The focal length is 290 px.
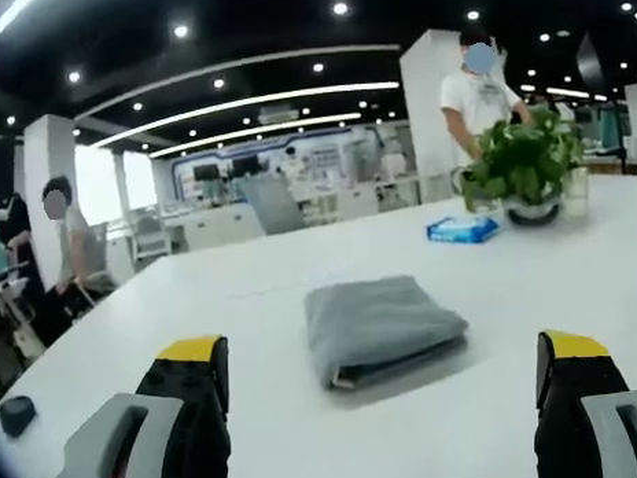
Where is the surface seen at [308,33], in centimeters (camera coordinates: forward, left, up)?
(312.6, 26.5, 262.8)

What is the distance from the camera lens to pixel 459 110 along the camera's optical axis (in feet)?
4.810

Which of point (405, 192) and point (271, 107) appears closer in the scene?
point (405, 192)

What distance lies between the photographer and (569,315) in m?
0.263

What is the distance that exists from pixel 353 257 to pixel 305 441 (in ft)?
1.811

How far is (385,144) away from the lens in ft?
17.250

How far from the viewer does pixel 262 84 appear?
4.596m

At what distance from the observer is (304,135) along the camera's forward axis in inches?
227.51

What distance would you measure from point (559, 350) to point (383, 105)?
6165mm

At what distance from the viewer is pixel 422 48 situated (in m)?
3.032

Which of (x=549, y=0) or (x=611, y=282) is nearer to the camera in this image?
(x=611, y=282)

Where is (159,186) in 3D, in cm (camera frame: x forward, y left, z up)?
(581.5, 363.3, 107.0)

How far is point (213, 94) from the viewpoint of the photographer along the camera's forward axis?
14.839 ft

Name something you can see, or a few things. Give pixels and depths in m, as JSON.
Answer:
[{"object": "potted plant", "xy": [526, 169], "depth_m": 0.540}, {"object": "white table", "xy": [600, 274], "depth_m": 0.308}, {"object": "grey towel", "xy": [380, 327], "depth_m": 0.312}, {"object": "person", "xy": [477, 100], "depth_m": 1.400}, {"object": "blue packet", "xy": [463, 228], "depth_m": 0.646}]

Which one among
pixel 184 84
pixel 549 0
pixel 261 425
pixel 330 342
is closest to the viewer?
pixel 261 425

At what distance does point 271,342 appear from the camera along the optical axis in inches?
16.13

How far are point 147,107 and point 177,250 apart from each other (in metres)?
3.258

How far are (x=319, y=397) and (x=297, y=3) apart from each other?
3.545 metres
